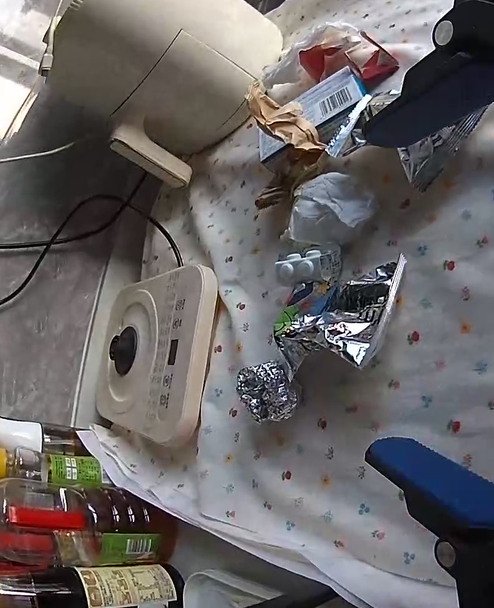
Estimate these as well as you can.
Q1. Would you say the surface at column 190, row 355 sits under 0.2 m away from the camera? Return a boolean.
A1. false

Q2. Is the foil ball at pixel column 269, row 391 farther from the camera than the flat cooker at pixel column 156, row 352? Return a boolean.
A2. false

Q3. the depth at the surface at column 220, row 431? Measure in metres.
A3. Looking through the camera, the surface at column 220, row 431 is about 0.289 m away.

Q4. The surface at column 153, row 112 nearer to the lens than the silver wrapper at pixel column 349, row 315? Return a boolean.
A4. false

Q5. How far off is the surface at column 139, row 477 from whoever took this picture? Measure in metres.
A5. From the lens, the surface at column 139, row 477 is about 0.346 m away.

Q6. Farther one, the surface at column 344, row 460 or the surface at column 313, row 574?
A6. Out of the surface at column 344, row 460 and the surface at column 313, row 574, the one further from the camera is the surface at column 344, row 460.

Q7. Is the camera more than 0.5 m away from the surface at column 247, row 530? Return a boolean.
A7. false

